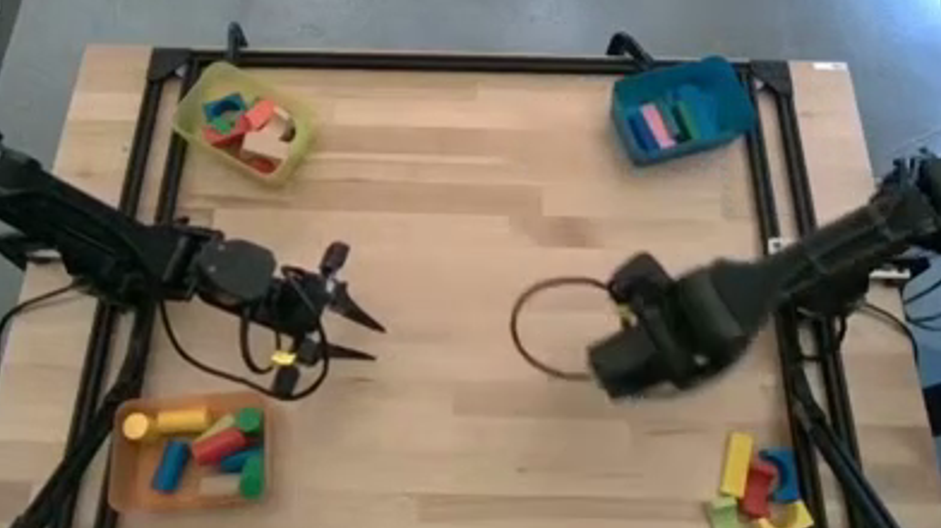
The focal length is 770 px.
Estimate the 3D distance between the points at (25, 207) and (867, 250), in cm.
75.3
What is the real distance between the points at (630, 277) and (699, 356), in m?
0.125
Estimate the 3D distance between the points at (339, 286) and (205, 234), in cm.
16.1
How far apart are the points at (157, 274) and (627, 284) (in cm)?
49.4
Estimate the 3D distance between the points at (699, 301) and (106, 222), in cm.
57.6
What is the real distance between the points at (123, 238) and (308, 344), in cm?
22.5
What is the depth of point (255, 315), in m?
0.841
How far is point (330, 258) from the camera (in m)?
0.875
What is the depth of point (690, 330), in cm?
64.5
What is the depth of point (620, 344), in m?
0.709
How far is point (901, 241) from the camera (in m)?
0.636
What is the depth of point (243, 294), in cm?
76.1
